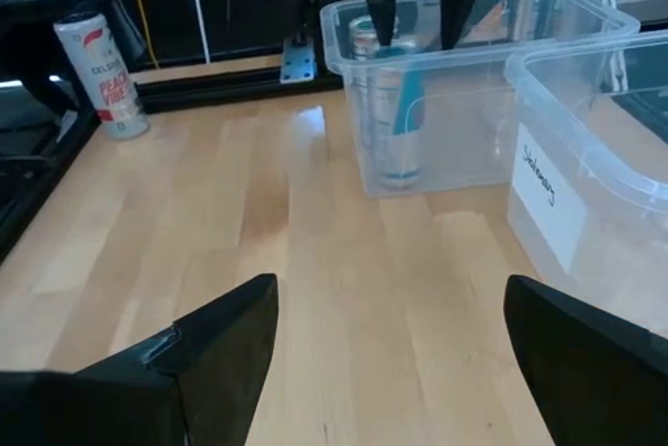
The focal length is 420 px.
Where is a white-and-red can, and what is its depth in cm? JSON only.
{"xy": [83, 30], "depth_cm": 49.6}
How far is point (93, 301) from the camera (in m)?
0.37
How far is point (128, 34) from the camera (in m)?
2.21
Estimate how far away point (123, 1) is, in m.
2.16
